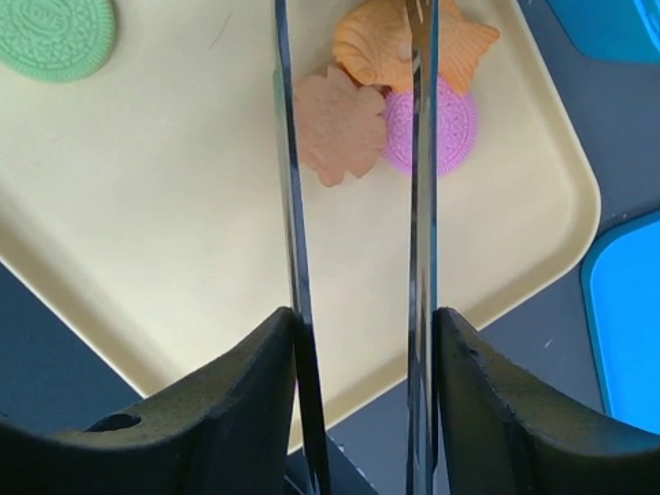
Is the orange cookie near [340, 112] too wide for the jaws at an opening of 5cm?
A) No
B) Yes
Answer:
A
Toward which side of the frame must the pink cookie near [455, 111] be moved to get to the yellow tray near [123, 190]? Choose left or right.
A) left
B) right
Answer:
A
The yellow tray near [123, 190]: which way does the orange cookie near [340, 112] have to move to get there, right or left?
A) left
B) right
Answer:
A
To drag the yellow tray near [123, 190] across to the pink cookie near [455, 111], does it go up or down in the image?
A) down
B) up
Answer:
B
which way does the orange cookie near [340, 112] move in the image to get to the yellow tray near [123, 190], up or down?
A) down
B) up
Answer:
A
